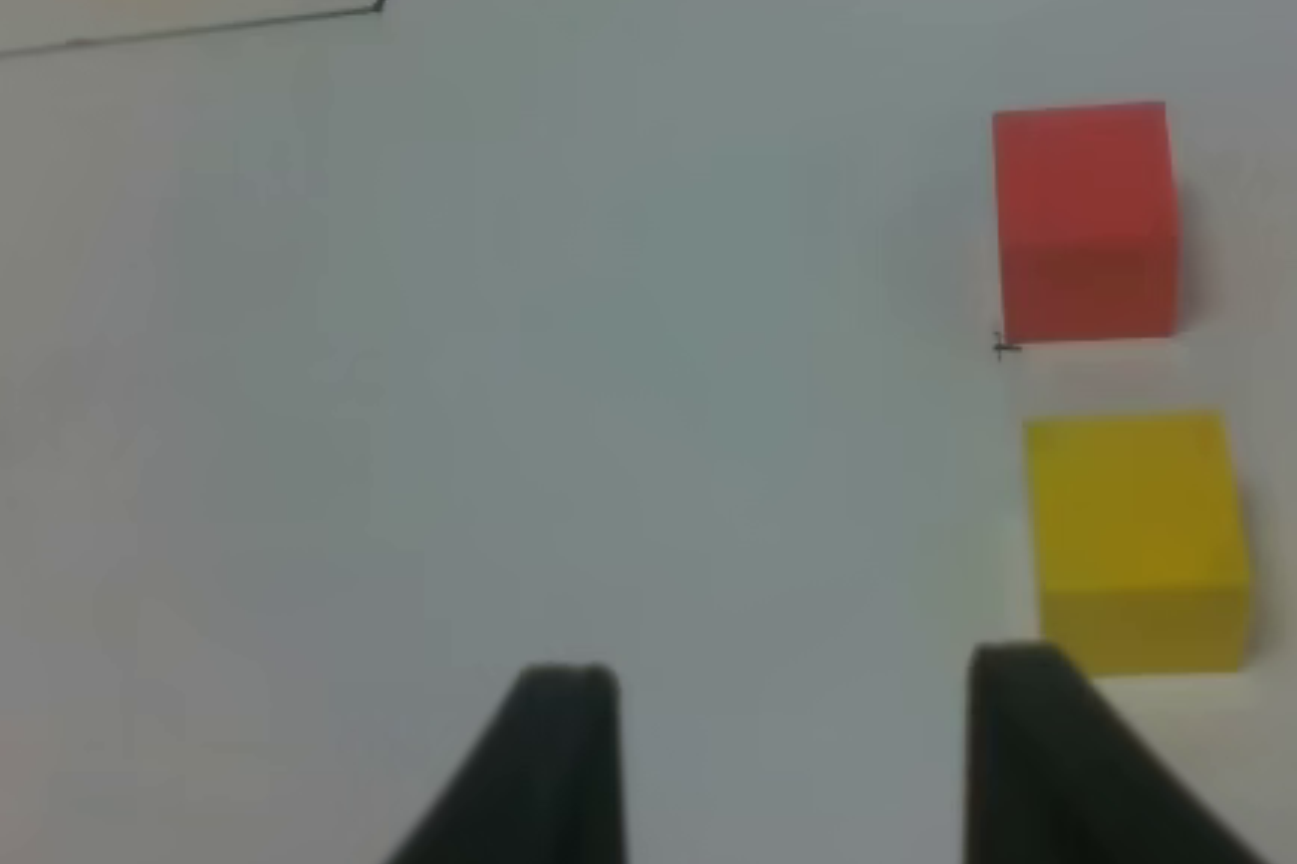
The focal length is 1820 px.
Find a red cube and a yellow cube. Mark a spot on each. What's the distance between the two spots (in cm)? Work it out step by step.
Red cube: at (1086, 216), depth ~ 40.8 cm
Yellow cube: at (1137, 539), depth ~ 35.9 cm
Offset in the image plane ~ 6.5 cm
Depth offset = 40.8 - 35.9 = 4.9 cm
Total distance = sqrt(offset in the image plane**2 + depth offset**2) = sqrt(6.5**2 + 4.9**2) = 8.1 cm
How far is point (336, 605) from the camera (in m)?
0.42
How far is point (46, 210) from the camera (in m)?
0.52
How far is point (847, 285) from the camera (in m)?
0.46
